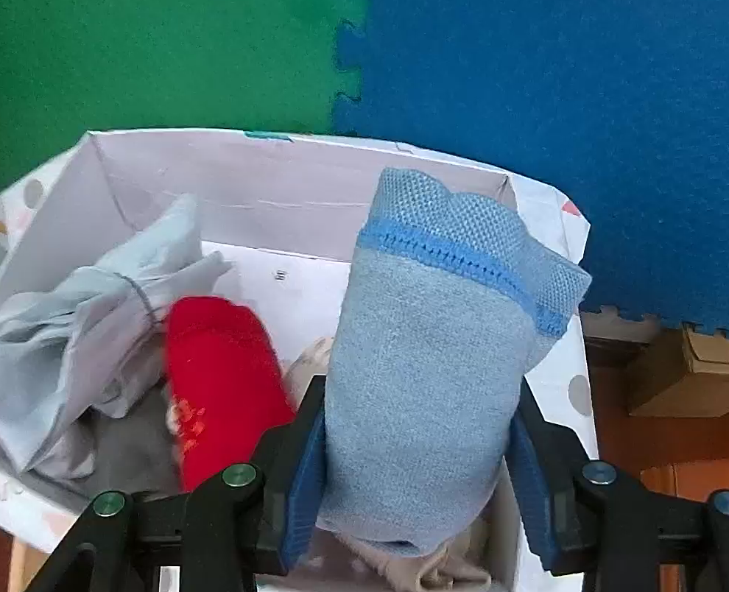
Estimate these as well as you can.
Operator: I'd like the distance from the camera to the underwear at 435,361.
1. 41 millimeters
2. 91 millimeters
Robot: 2
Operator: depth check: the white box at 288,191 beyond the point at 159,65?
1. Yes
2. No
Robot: 2
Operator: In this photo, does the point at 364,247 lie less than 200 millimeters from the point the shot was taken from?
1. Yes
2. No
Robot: 1
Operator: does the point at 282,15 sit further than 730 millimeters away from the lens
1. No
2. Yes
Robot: 1
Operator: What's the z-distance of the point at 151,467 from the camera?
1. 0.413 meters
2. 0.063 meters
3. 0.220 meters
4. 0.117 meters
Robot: 3
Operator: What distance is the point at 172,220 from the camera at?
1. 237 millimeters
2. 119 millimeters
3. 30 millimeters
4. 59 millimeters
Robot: 1
